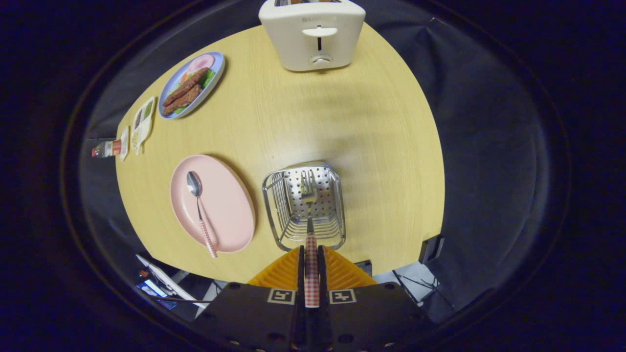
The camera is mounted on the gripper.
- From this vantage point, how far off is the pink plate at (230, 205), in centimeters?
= 24.5
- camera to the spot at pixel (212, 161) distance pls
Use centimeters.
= 22.1
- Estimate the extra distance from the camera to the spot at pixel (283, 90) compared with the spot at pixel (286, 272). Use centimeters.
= 13.6
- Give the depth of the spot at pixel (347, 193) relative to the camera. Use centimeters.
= 25.1
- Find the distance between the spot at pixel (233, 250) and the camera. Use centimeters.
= 24.0
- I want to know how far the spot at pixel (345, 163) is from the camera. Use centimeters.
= 24.6
